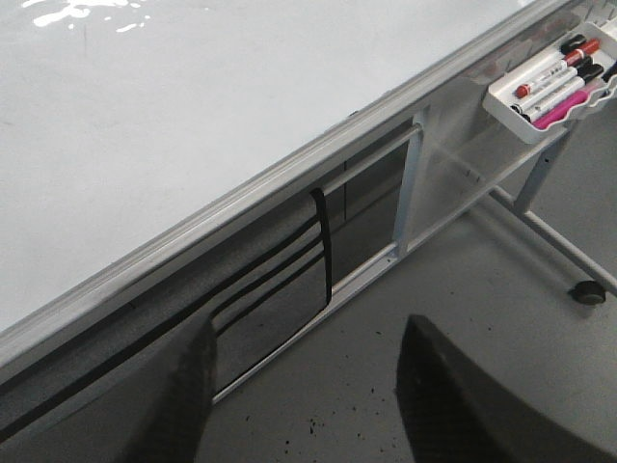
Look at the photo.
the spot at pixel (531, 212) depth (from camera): 117.7 centimeters
